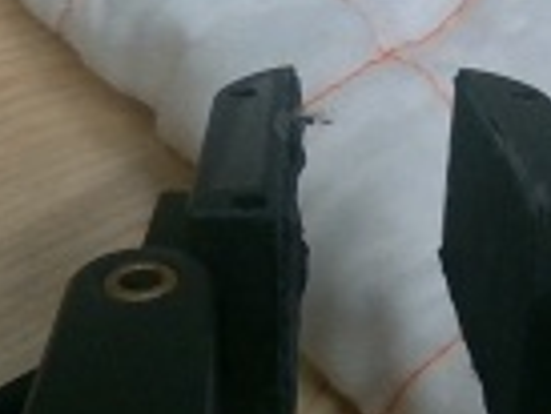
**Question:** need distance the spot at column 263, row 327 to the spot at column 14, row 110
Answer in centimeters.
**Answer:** Approx. 8.5 cm.

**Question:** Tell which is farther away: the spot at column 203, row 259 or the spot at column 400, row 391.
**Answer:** The spot at column 400, row 391.

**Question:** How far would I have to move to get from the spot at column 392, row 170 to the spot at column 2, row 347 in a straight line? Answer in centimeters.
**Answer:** Approx. 6.5 cm.

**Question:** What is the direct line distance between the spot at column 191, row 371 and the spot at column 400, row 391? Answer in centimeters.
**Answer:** Approx. 7.2 cm.

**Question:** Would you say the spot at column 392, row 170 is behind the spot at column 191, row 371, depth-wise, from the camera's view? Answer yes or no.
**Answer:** Yes.

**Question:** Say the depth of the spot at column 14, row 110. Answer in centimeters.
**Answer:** Approx. 14.7 cm.

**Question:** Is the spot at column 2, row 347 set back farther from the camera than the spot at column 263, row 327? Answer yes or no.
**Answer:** Yes.

